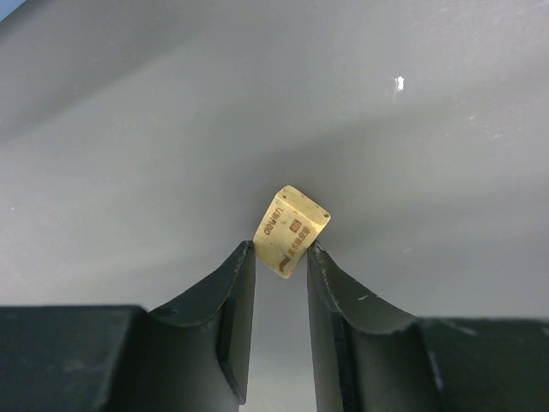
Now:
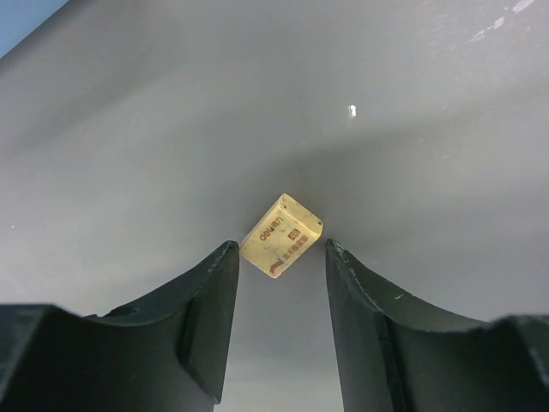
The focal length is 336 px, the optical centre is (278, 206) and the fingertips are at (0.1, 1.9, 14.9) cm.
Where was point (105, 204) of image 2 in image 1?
[110, 188]
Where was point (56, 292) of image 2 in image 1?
[56, 283]
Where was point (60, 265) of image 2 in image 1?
[61, 254]
